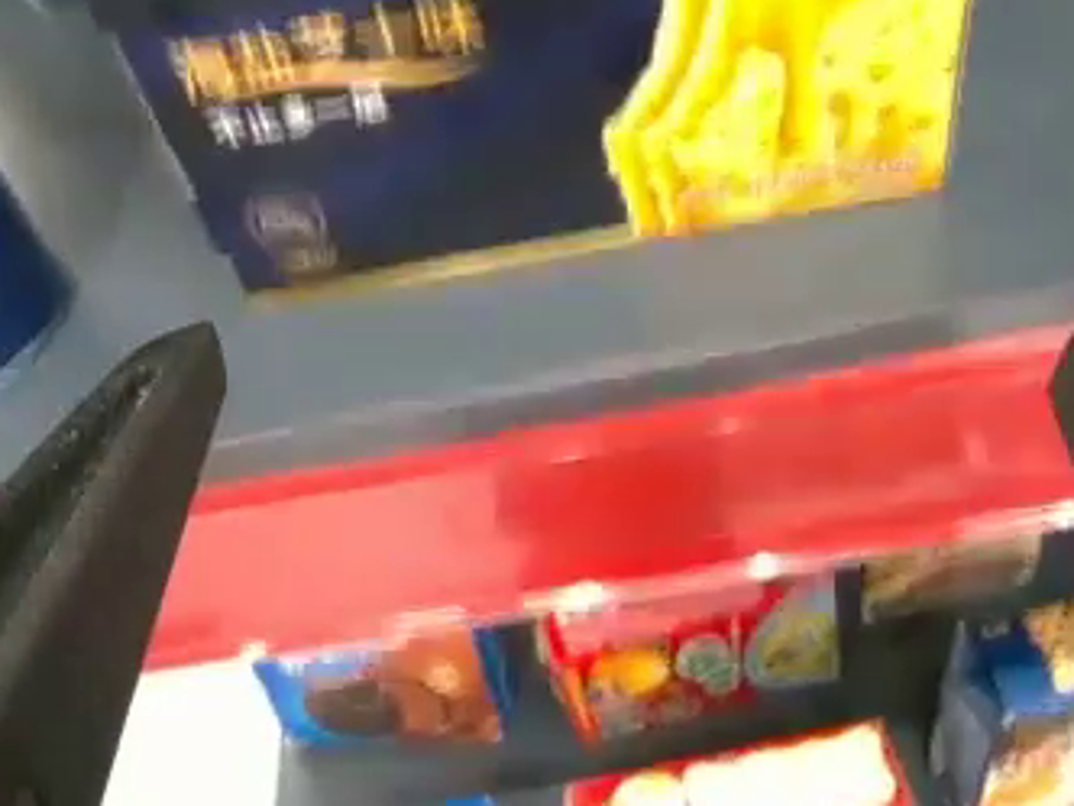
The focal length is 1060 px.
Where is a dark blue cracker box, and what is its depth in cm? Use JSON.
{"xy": [415, 691], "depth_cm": 54.4}
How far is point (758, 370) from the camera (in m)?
0.20
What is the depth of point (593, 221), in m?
0.23
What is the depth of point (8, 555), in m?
0.09
